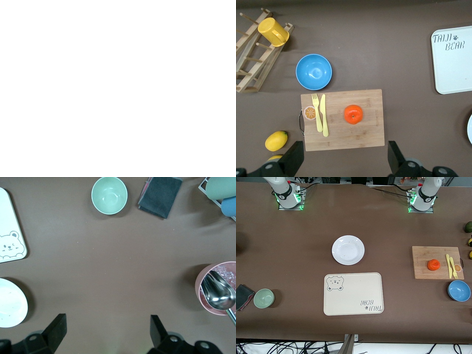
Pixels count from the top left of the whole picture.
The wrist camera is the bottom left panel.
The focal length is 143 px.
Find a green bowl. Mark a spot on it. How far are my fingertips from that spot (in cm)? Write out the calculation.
Where the fingertips would meet: at (109, 317), depth ≈ 16.4 cm
Green bowl: at (109, 195), depth ≈ 51.0 cm
Forward = object depth - fingertip depth = 51.0 - 16.4 = 34.6 cm
Right of the fingertips ≈ -2.4 cm
Down from the fingertips ≈ -31.4 cm
Total distance = √(forward² + right² + down²) = √(34.6² + (-2.4)² + (-31.4)²) = 46.8 cm
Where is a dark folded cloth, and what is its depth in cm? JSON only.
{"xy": [160, 195], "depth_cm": 50.0}
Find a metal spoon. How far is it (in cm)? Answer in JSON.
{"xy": [219, 295], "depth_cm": 51.2}
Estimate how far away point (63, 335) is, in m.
0.143
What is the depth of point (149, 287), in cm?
59.3
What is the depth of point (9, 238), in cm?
56.0
